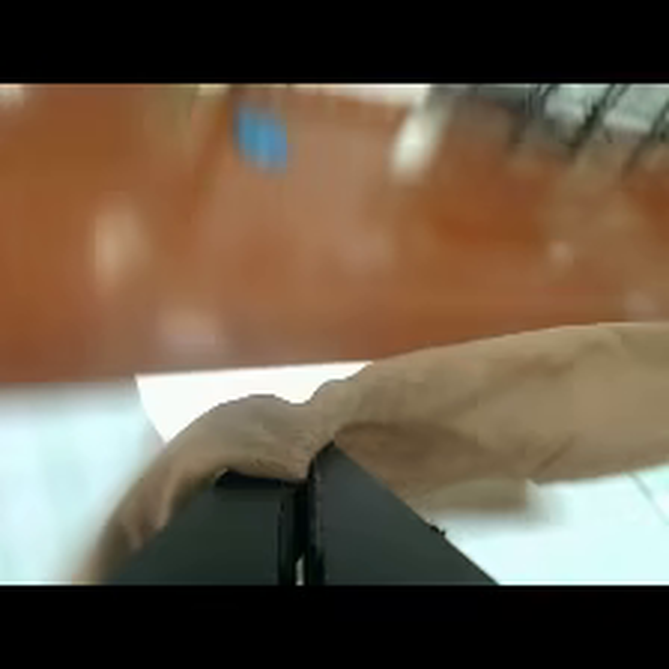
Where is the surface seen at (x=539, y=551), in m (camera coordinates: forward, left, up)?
(0.873, -0.277, -0.250)

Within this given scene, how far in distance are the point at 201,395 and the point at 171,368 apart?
0.265ft

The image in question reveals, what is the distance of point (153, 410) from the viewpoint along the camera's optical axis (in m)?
0.798

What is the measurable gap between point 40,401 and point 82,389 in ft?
0.151

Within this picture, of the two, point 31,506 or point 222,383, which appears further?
point 222,383

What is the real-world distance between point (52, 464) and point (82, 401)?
0.269ft

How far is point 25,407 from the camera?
74.0 cm

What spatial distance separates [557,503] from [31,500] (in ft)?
2.113

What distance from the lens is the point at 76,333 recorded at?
33.93 inches

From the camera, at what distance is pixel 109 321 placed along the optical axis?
0.900 metres

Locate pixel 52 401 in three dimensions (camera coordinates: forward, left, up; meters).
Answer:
(0.756, 0.273, -0.058)

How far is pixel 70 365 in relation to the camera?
82.1 centimetres

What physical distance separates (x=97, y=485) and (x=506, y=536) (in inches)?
19.08

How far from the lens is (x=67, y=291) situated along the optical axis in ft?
3.015

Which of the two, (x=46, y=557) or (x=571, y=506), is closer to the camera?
(x=46, y=557)

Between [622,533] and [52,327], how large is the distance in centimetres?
77.3

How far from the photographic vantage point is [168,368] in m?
0.892

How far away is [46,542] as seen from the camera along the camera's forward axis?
2.190 feet

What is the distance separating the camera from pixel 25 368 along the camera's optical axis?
79.5 centimetres

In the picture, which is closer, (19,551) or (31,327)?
(19,551)

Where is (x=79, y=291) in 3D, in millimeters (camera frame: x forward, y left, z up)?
(927, 300, 71)
